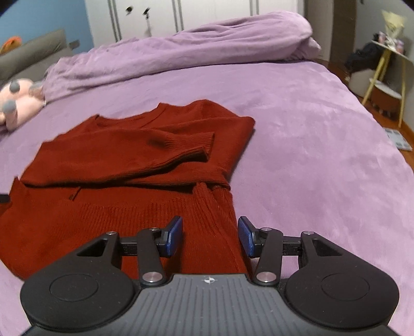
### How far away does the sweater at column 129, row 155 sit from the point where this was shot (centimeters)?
28.0 centimeters

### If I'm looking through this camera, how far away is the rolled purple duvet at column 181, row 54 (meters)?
0.604 meters

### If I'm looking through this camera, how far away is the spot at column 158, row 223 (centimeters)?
18.7 centimeters

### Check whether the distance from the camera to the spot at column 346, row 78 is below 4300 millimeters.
Yes

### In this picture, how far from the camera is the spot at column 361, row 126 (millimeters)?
285 millimeters

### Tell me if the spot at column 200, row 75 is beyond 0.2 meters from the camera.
Yes

